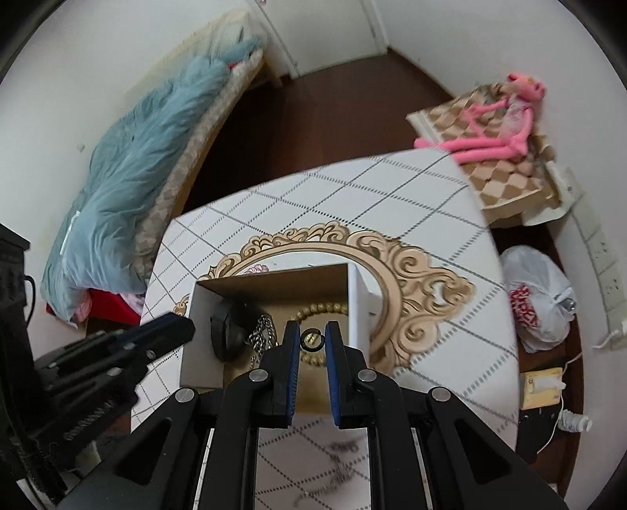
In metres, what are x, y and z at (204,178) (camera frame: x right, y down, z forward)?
(-0.702, -0.578, 1.402)

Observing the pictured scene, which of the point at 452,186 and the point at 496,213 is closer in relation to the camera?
the point at 452,186

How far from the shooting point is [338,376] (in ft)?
0.27

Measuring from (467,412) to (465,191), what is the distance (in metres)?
0.27

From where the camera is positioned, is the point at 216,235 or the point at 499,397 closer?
the point at 499,397

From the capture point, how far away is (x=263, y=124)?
56.95 inches

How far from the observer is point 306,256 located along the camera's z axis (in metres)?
0.29

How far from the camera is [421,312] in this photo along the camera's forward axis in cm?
21.4

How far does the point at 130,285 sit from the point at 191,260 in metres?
0.23

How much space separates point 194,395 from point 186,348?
181mm

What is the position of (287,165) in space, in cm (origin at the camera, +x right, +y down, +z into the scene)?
(-12.0, -50.3, 112.6)

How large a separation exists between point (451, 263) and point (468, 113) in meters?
0.65

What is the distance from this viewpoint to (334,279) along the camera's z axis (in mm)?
214

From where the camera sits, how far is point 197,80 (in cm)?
84.9

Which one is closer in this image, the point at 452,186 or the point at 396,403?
the point at 396,403

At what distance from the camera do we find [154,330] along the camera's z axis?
0.385ft

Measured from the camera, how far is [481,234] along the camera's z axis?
21.7 cm

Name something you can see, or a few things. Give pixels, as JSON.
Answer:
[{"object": "bead bracelet", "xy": [321, 308]}, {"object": "similar ring", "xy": [311, 348]}, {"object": "silver chain", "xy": [264, 330]}]
